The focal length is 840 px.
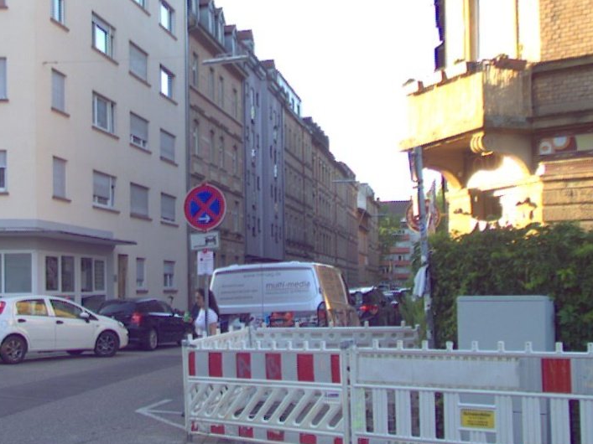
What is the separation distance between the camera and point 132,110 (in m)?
33.1

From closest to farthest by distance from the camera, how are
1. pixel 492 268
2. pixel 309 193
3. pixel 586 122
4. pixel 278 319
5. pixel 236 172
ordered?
pixel 492 268 < pixel 278 319 < pixel 586 122 < pixel 236 172 < pixel 309 193

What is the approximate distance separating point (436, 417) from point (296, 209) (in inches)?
2475

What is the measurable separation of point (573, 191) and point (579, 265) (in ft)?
23.8

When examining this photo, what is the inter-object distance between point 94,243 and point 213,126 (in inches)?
748

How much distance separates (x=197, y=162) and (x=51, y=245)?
17.1m

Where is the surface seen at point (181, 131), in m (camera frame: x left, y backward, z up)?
(5.50, -39.57, 4.19)

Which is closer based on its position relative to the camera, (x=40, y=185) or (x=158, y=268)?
(x=40, y=185)

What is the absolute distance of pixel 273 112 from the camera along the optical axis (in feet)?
204

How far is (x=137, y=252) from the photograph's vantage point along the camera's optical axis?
3311 centimetres

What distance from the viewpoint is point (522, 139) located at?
15.2 meters

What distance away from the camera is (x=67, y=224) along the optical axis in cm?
2662

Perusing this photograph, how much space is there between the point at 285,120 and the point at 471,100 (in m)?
52.9

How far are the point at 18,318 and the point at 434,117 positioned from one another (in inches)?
374

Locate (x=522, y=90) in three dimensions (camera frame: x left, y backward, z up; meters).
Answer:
(-3.67, -15.16, 2.13)

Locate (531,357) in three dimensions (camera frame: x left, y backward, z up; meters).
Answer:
(-1.73, -6.73, -1.01)

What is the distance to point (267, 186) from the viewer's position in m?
59.6

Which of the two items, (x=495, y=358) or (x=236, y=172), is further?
(x=236, y=172)

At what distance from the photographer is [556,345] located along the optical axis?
7.59 meters

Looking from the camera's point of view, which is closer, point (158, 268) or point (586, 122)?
point (586, 122)

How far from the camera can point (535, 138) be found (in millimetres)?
15224

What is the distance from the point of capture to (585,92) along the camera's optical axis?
48.8 ft

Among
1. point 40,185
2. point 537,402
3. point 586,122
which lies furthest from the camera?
point 40,185
